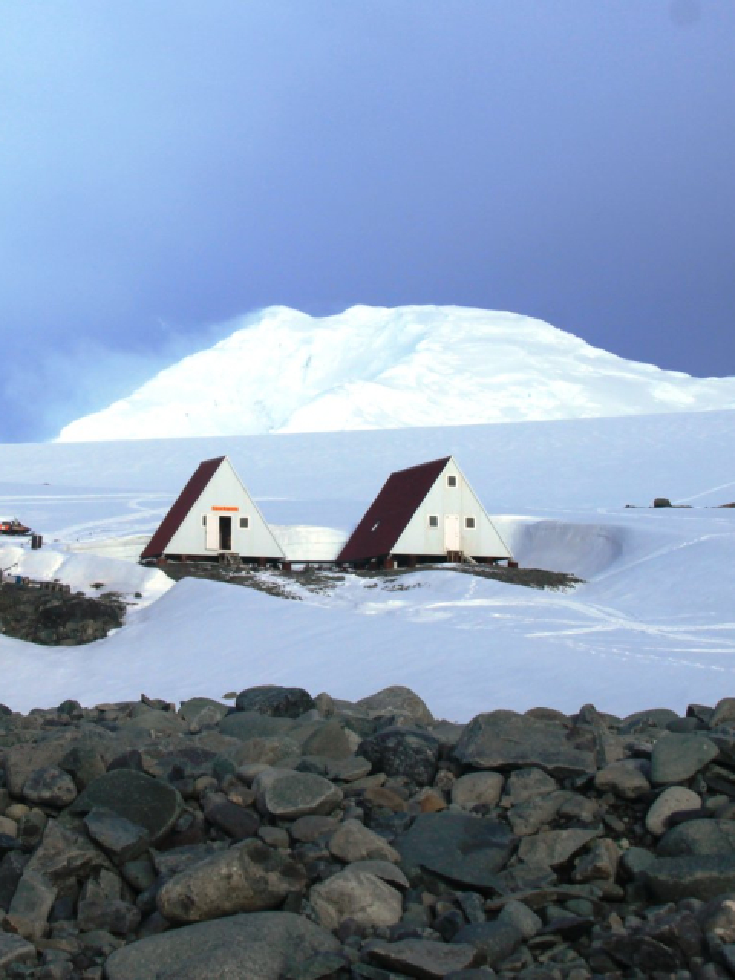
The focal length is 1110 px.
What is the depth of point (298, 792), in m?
4.559
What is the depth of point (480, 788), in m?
4.734
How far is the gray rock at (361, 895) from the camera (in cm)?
397.5
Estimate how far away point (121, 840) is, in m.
4.383
